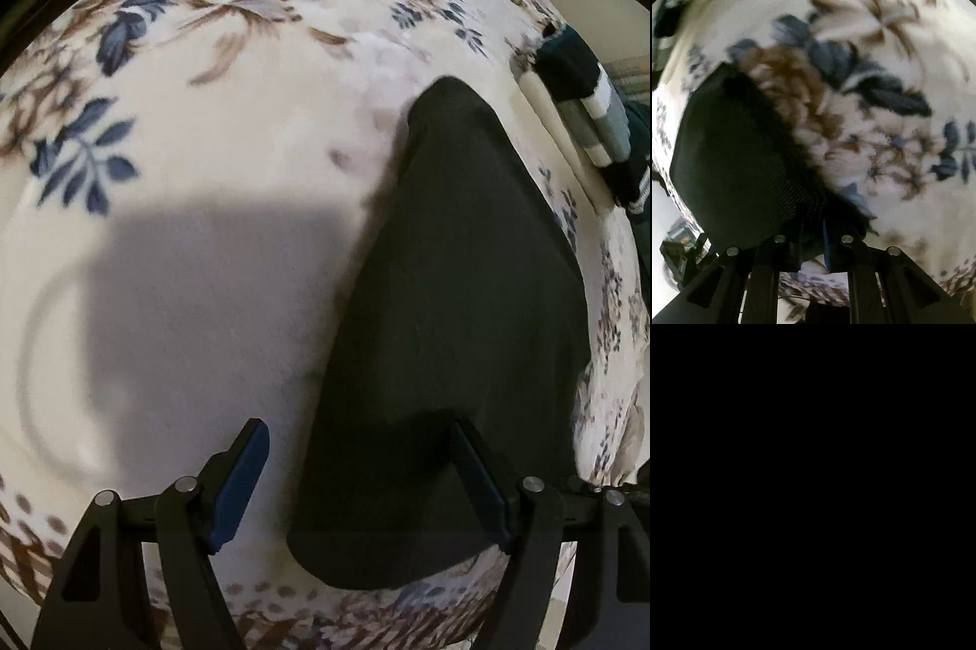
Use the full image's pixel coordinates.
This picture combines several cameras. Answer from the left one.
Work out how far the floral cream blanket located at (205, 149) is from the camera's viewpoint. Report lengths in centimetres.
Approximately 11.2cm
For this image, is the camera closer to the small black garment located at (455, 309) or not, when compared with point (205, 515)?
No
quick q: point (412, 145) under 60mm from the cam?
No
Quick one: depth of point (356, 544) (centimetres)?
Approximately 11.7cm
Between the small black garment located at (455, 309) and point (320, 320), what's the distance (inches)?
Approximately 2.5in
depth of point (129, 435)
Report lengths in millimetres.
Approximately 104mm
